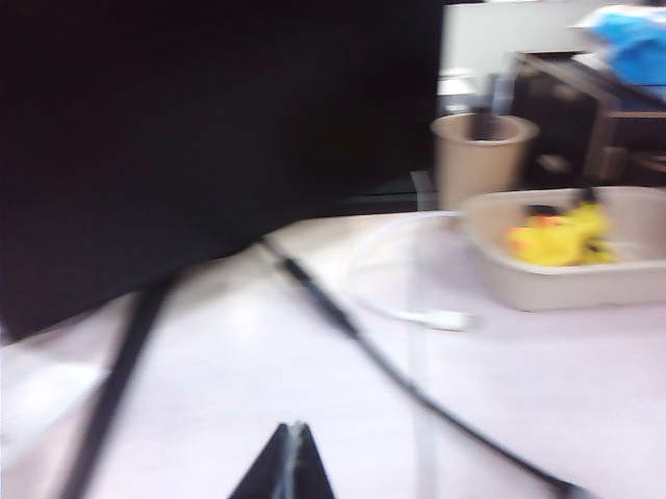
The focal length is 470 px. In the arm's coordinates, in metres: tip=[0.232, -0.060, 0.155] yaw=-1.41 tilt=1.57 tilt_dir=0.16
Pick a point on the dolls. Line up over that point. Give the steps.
Dolls: pixel (557, 237)
Going straight down, the gripper lands: below the picture
Gap right in the picture ~ 0.160 m
Gap up in the picture ~ 0.241 m
Picture right, in the arm's axes = (cos(yaw), sin(yaw)) = (cos(-1.41), sin(-1.41)) = (0.160, -0.987)
Picture up, in the arm's axes = (-sin(yaw), cos(yaw)) = (0.987, 0.160)
Move = gap right * picture right + gap up * picture up = 0.160 * (0.160, -0.987) + 0.241 * (0.987, 0.160) = (0.263, -0.119) m
Goal = tip + move = (0.232, -0.060) + (0.263, -0.119) = (0.495, -0.179) m
Length of the move = sqrt(0.263**2 + (-0.119)**2) = 0.289 m
Lined up to begin with (within 0.02 m)? 0.289 >= 0.02, so no
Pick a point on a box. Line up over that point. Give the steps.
Box: pixel (552, 286)
Going straight down, the gripper lands: below the picture
Gap right in the picture ~ 0.140 m
Gap up in the picture ~ 0.193 m
Picture right, in the arm's axes = (cos(yaw), sin(yaw)) = (cos(-1.41), sin(-1.41)) = (0.160, -0.987)
Picture up, in the arm's axes = (-sin(yaw), cos(yaw)) = (0.987, 0.160)
Move = gap right * picture right + gap up * picture up = 0.140 * (0.160, -0.987) + 0.193 * (0.987, 0.160) = (0.213, -0.107) m
Goal = tip + move = (0.232, -0.060) + (0.213, -0.107) = (0.445, -0.167) m
Length of the move = sqrt(0.213**2 + (-0.107)**2) = 0.238 m
Lined up to begin with (within 0.02 m)? 0.238 >= 0.02, so no
